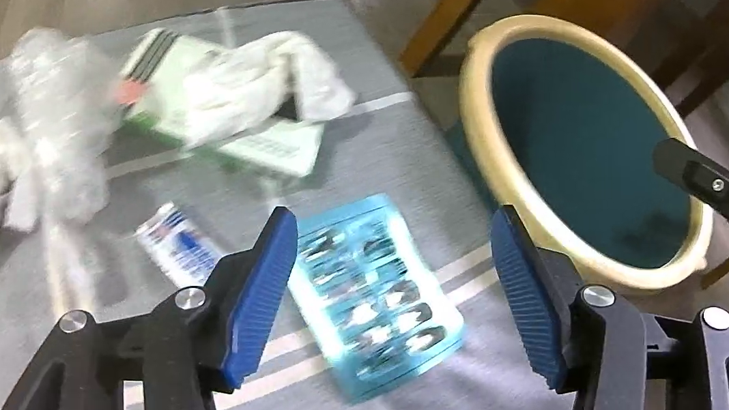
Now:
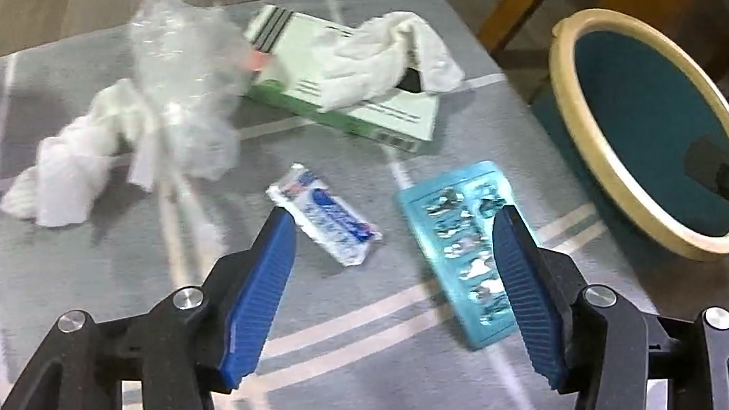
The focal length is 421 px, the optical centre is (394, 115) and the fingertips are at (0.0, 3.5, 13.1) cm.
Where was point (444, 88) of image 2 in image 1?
[328, 116]
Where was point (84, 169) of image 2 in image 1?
out of view
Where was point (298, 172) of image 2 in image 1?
[166, 213]
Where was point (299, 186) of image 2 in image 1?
[166, 228]
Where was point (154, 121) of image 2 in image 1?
[29, 161]
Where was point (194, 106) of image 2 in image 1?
[63, 146]
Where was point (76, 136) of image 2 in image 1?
out of view
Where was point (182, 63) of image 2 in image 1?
[52, 101]
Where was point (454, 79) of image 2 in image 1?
[340, 105]
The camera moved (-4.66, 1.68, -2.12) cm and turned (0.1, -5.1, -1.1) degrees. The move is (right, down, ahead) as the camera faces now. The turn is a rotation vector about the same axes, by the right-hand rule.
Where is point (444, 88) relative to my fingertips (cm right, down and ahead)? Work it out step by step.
Match in image 1: (328, 116)
Lens distortion: small
With the camera's turn undone = (328, 116) rotated by (-0.1, 5.1, 1.1) degrees = (366, 116)
Disparity in x = 366 - 444 = -78 px
Pixels from centre = 366 - 394 = -28 px
Depth = (focal length × move right - pixels from centre × move ahead) / disparity = (421 × (-4.66) - (-28) × (-2.12)) / (-78) = (-1961.86 - 59.36) / (-78) = -2021.22 / (-78) = 25.9 cm
Right of the camera = (x - centre x) × depth / focal length = (444 - 394) × 25.9 / 421 = 3.1 cm
Down from the camera = (y - centre y) × depth / focal length = (88 - 115) × 25.9 / 421 = -1.7 cm
Offset = (right, down, depth) - fingertips = (3.1, -1.7, 25.9) - (0.0, 3.5, 13.1) = (3.1, -5.2, 12.8) cm
Between the fingers? no
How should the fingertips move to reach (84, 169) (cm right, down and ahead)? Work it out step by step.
Match in image 1: out of view, so can't triangulate
Estimated depth ≈ 16.0 cm
Right of the camera ≈ -14.9 cm
Down from the camera ≈ 2.6 cm
Offset = (right, down, depth) - fingertips = (-14.9, 2.6, 16.0) - (0.0, 3.5, 13.1) = (-14.9, -0.9, 2.9) cm
Between the fingers? no
